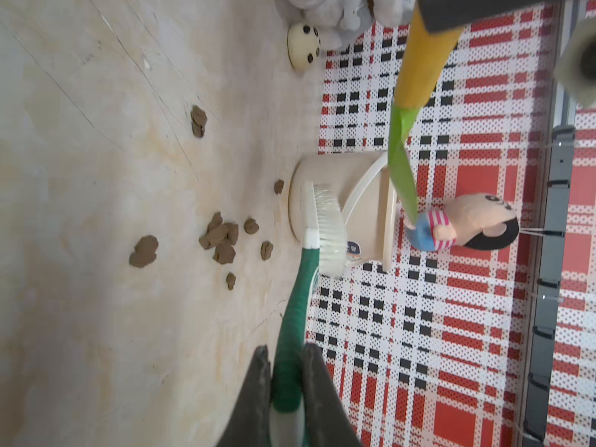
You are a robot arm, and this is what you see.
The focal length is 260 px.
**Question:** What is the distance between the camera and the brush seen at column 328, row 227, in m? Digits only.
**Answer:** 0.164

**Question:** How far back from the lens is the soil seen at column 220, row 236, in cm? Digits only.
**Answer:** 29.5

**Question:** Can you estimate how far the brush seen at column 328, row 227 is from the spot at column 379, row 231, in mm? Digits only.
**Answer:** 260

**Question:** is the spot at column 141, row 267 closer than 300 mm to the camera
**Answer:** yes

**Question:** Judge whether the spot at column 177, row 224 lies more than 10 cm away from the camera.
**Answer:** yes

